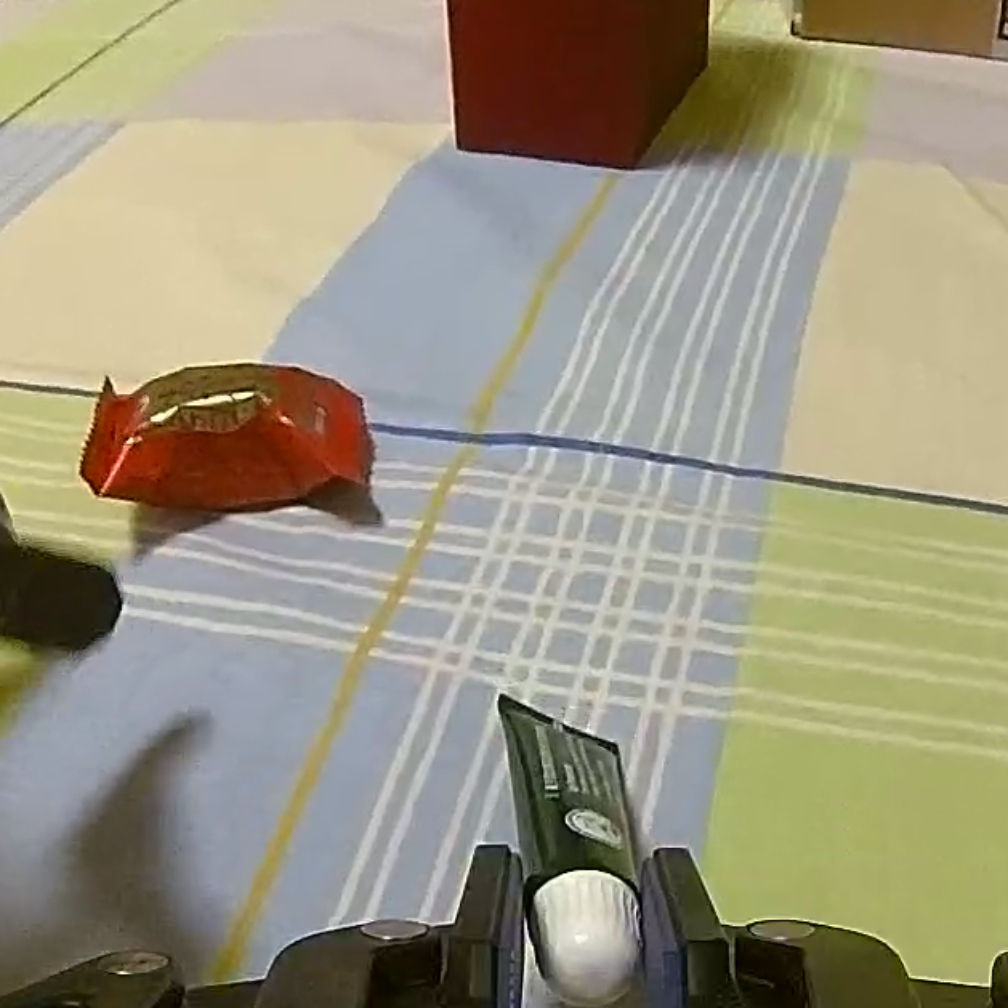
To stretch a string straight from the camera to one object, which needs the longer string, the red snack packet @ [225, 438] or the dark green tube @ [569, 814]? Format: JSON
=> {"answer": "the red snack packet"}
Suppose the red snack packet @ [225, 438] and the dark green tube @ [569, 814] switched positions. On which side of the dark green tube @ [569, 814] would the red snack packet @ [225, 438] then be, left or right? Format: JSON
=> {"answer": "right"}
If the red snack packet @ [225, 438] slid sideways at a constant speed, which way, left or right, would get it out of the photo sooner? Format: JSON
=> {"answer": "left"}
